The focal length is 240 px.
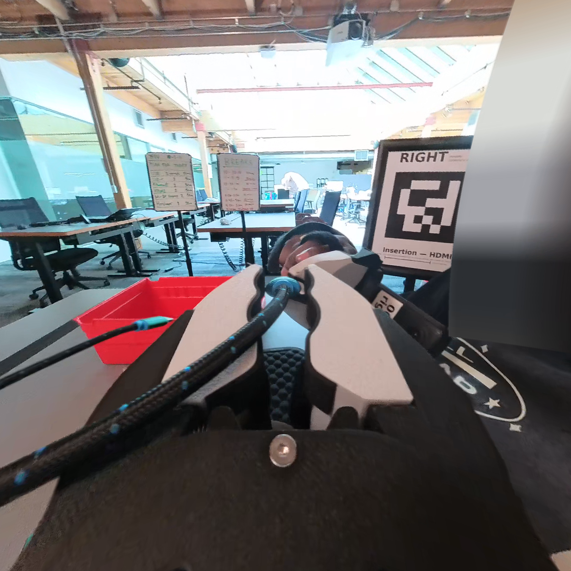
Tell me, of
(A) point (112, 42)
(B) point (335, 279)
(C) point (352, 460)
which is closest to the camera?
(C) point (352, 460)

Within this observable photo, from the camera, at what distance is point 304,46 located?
3.33 m

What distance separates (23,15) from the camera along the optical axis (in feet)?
10.79

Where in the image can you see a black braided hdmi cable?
(198, 368)

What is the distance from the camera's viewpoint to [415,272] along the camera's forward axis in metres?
0.57

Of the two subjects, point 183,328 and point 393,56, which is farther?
point 393,56

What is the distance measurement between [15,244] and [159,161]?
1.93 metres

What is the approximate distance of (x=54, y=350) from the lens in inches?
19.37

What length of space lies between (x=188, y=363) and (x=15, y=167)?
21.163 feet

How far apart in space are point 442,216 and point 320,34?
4.19 meters

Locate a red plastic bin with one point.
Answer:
(129,336)

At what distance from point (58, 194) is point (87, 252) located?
311.6 cm

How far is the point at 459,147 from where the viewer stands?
50.4cm

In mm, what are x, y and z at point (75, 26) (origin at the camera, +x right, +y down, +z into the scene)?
(-2852, -3524, 3261)

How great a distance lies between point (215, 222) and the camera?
2110 mm

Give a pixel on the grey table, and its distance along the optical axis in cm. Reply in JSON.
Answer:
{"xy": [46, 411], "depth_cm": 35.1}

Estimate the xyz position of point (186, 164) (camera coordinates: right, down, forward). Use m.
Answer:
(-0.595, -0.729, 1.437)

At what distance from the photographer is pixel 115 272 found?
10.888 ft

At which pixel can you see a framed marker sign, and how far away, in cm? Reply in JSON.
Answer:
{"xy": [417, 204], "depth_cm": 54.8}

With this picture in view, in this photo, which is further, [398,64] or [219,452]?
[398,64]

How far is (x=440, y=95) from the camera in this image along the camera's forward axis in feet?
15.43
